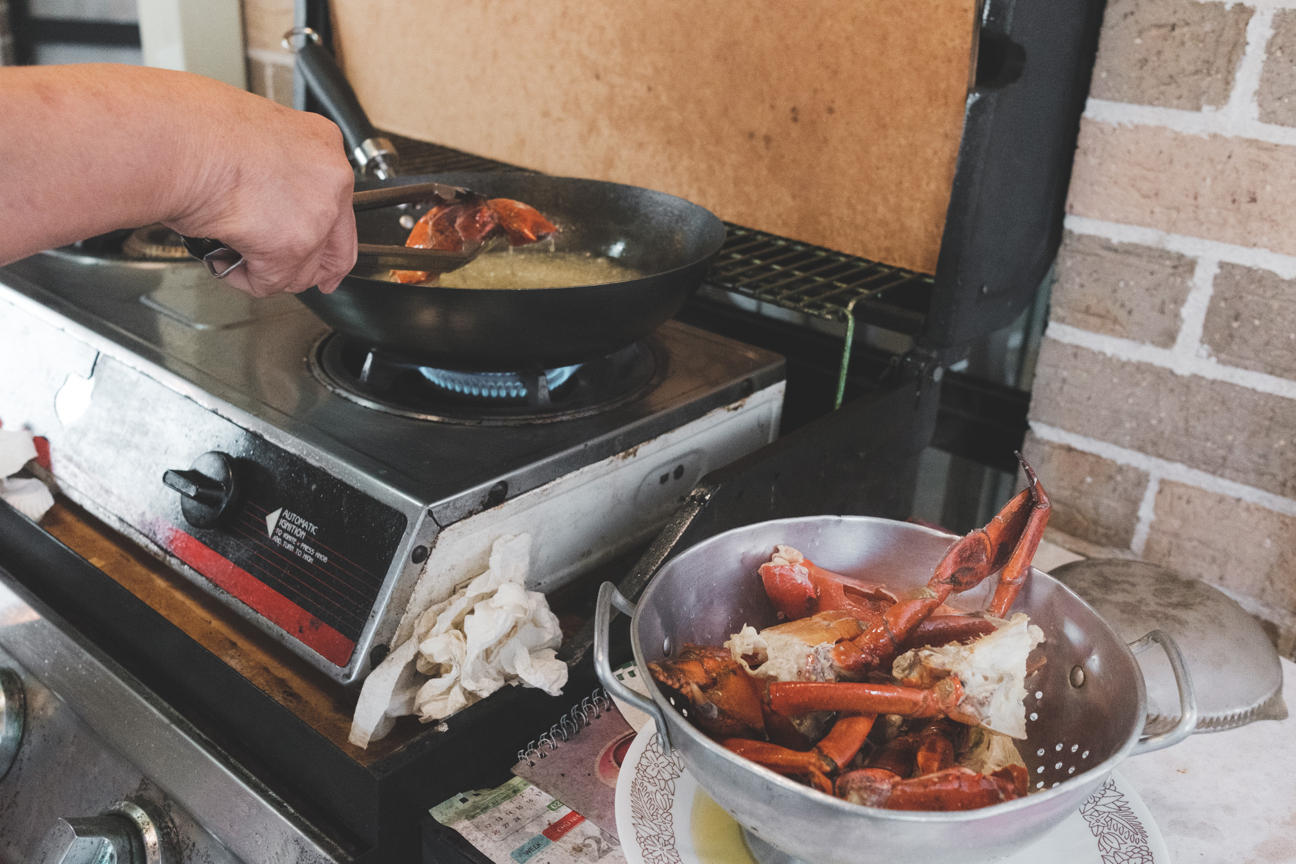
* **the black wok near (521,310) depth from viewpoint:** 0.816 m
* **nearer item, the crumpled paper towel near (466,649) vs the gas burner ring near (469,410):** the crumpled paper towel
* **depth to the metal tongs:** 0.824 m
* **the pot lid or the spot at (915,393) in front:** the pot lid
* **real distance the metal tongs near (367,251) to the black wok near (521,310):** 0.101 m
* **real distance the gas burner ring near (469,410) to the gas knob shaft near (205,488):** 0.171 m
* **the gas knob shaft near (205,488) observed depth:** 0.843 m
